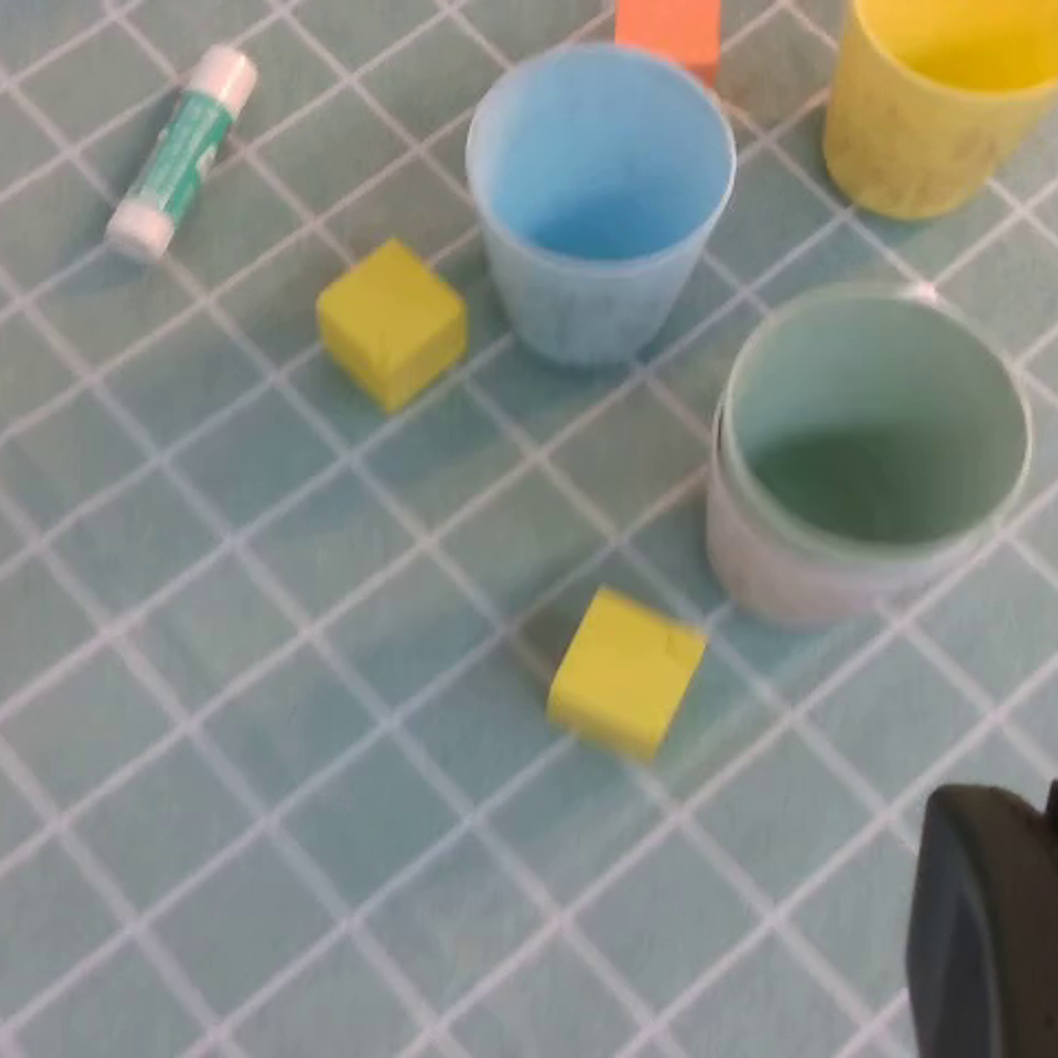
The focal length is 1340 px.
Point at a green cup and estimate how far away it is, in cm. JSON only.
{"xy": [873, 441], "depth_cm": 40.4}
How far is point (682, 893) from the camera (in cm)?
39.6
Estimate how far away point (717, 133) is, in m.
0.391
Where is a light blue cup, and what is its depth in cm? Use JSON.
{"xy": [600, 153], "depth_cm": 42.8}
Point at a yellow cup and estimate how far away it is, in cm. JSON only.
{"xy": [953, 67], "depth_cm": 46.7}
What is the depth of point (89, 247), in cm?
47.3
